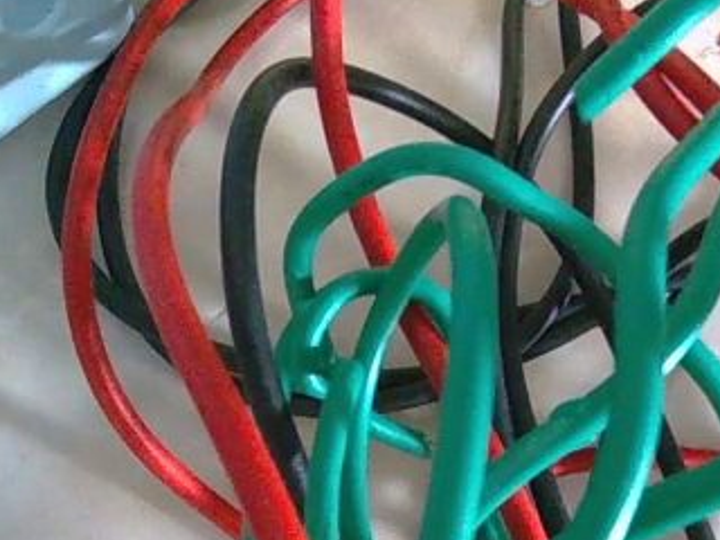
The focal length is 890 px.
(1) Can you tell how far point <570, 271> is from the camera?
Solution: 4.8 in
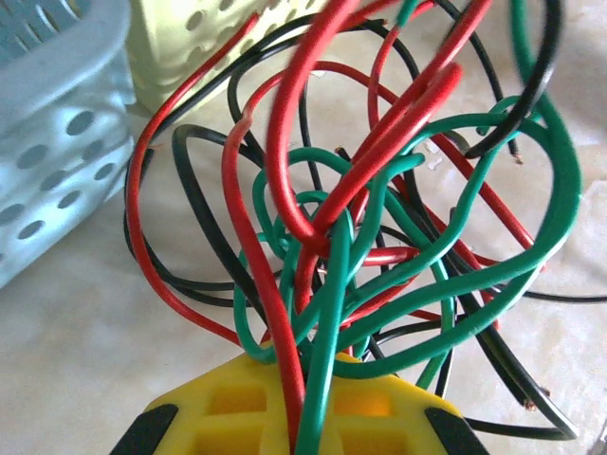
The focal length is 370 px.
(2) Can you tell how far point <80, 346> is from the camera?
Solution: 5.2 in
